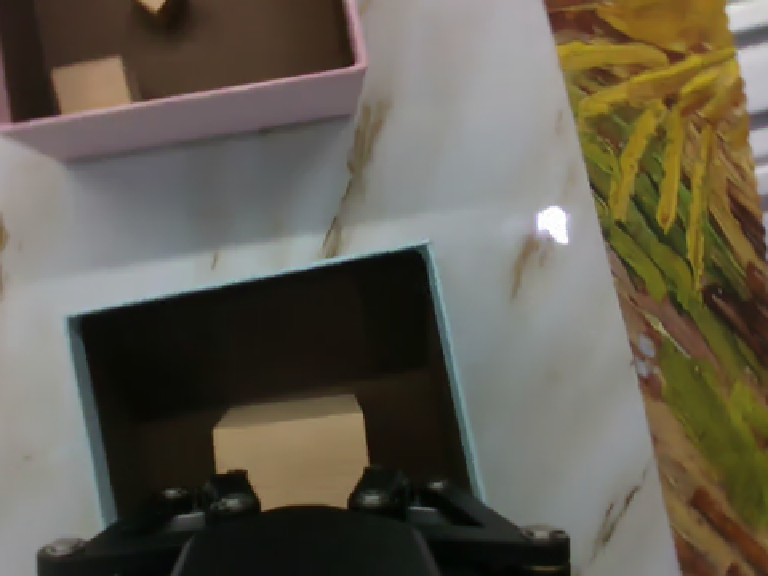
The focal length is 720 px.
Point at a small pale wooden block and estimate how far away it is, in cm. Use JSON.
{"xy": [292, 440], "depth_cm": 28.0}
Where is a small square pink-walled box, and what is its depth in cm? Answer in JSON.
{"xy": [314, 96], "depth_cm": 30.3}
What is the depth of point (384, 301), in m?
0.343
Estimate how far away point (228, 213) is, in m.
0.346
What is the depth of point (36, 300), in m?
0.344
